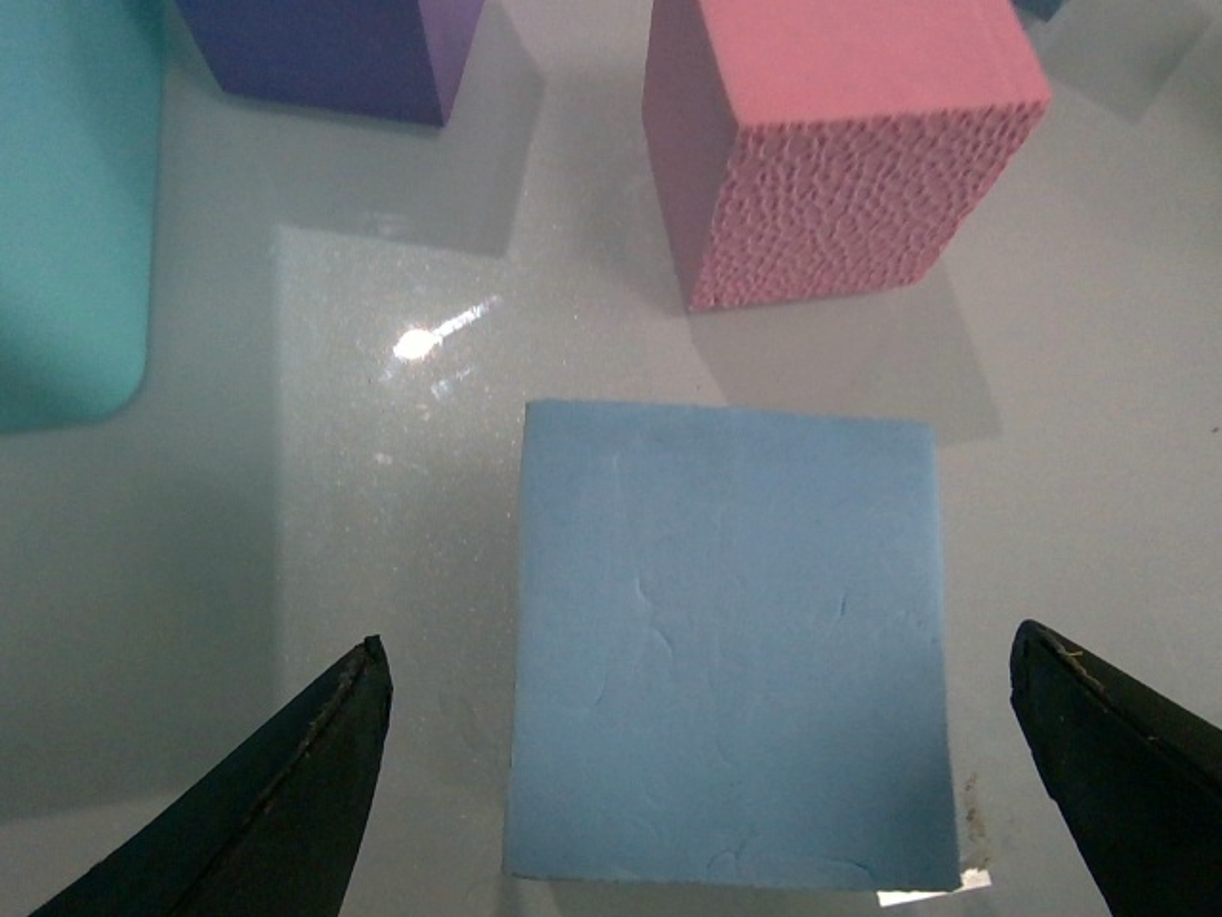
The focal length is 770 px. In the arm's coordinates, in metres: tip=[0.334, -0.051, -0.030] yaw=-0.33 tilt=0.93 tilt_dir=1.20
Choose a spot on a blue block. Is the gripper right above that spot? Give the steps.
Blue block: pixel (730, 575)
Going straight down, the gripper lands at: (677, 630)
Gap right in the picture ≈ 0.005 m
Gap up in the picture ≈ 0.006 m
Picture right, in the arm's axes = (cos(yaw), sin(yaw)) = (cos(-0.33), sin(-0.33)) = (0.946, -0.324)
Picture up, in the arm's axes = (-sin(yaw), cos(yaw)) = (0.324, 0.946)
Move = gap right · picture right + gap up · picture up = 0.005 · (0.946, -0.324) + 0.006 · (0.324, 0.946) = (0.007, 0.004) m
Target = tip + move = (0.334, -0.051) + (0.007, 0.004) = (0.341, -0.047) m
Distance to move = √(0.007² + 0.004²) = 0.008 m
Lined up (within 0.02 m)? 0.008 < 0.02, so yes
